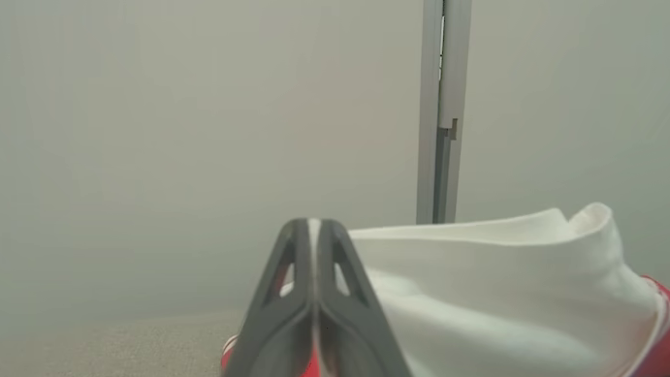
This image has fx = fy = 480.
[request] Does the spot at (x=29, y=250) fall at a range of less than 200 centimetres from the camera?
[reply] Yes.
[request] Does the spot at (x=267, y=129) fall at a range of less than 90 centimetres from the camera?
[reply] Yes.
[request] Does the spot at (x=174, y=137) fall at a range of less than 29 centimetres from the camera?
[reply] No.
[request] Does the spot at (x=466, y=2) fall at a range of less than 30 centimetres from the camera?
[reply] No.
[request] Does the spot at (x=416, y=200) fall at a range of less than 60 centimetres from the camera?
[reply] No.
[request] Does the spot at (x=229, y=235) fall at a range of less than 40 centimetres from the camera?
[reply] No.
